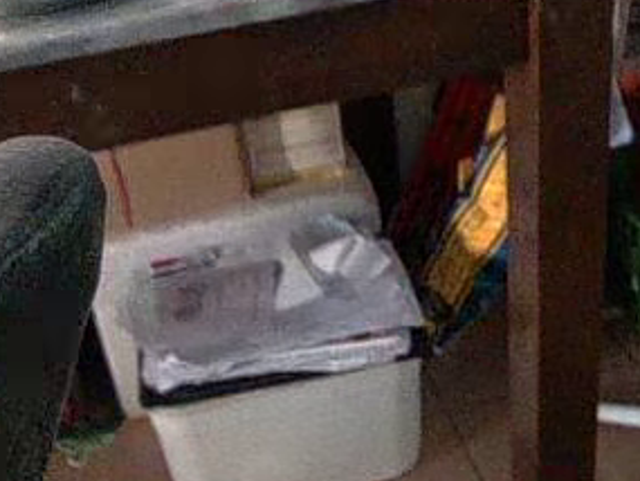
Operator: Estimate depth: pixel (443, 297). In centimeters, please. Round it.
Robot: around 122 cm
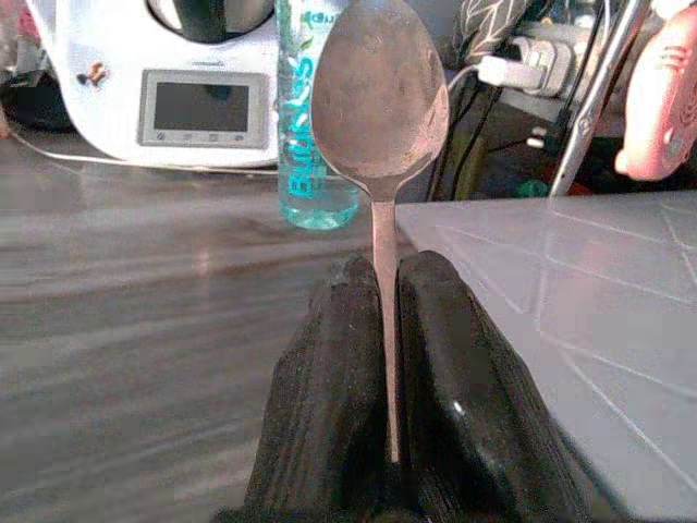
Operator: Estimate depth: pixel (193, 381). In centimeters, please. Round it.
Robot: around 22 cm
